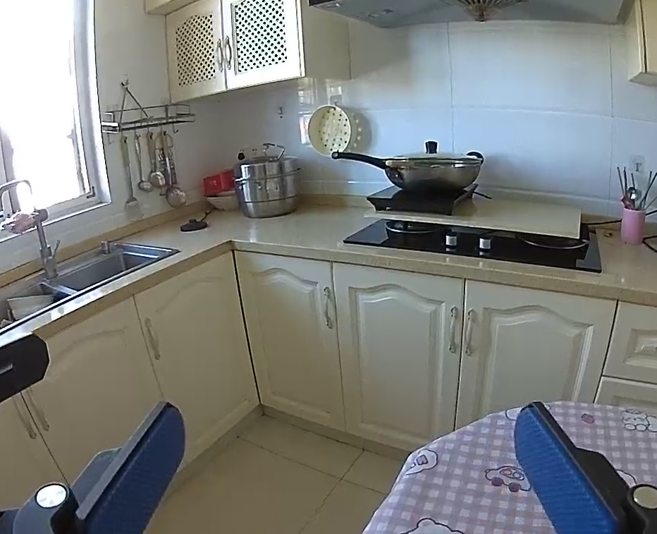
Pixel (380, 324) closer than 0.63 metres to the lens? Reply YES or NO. NO.
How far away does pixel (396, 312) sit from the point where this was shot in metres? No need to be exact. The camera is 1.2 metres from pixel (396, 312).
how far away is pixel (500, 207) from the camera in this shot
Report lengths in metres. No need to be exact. It's 1.3 metres away.
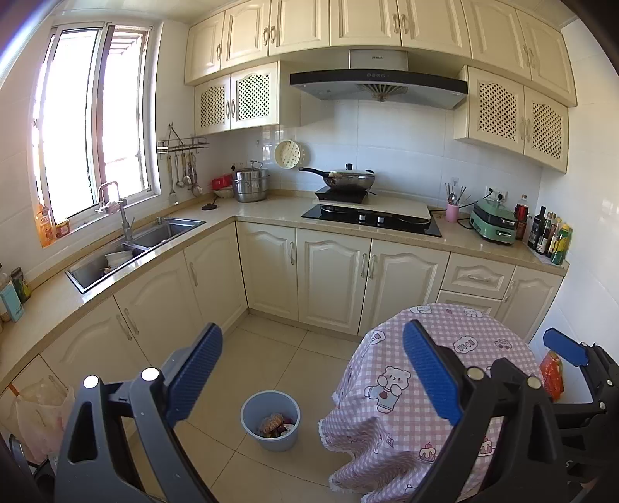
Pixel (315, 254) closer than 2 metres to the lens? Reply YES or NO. YES.
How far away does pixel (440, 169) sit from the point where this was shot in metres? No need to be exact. The camera is 1.3 metres from pixel (440, 169).
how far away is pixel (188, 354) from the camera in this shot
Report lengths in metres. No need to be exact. It's 0.1 metres away.
